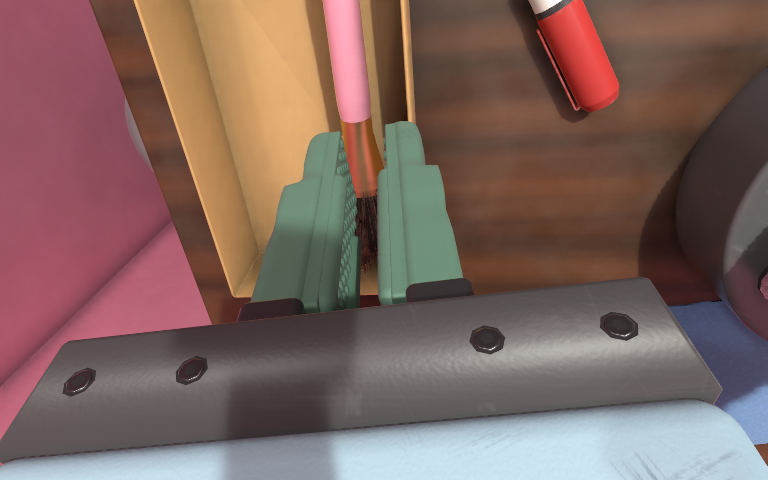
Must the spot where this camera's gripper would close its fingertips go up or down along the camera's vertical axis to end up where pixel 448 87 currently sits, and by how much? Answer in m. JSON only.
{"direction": "up", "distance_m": 0.047}

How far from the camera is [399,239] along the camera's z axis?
9.7cm

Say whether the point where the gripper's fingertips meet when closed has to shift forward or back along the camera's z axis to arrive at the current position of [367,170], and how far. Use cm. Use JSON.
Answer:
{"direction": "forward", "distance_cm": 4.8}

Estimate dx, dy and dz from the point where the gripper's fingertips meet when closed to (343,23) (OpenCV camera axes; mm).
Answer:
(-10, -53, 9)

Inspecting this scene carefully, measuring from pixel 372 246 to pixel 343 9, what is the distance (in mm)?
107

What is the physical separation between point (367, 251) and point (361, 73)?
8.4cm

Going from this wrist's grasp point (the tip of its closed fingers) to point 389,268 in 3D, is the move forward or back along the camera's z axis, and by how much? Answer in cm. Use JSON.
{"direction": "back", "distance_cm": 6.1}

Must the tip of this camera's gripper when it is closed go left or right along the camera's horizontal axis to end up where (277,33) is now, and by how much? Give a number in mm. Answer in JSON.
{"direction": "left", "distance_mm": 44}

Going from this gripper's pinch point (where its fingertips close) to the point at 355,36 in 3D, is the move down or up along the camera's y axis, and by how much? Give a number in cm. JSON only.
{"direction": "up", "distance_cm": 5.0}

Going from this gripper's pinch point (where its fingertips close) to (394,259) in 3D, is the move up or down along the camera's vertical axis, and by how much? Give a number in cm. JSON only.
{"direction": "down", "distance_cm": 3.0}

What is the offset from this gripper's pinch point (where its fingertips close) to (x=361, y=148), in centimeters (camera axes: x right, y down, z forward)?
(-0.5, -1.4, 4.3)

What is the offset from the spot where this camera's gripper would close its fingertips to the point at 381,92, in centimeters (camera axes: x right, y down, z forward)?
(0.4, -4.5, 6.2)

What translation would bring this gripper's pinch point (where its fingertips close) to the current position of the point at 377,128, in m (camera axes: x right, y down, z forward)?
(0.002, -0.030, 0.072)

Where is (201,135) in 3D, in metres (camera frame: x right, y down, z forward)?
(-0.085, -0.049, 0.206)

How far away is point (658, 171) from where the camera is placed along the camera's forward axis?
0.734ft

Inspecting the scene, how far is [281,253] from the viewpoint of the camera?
98 mm

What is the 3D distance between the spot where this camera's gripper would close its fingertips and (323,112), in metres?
0.08

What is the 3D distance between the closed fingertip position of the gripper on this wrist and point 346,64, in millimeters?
47

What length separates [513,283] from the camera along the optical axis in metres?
0.27
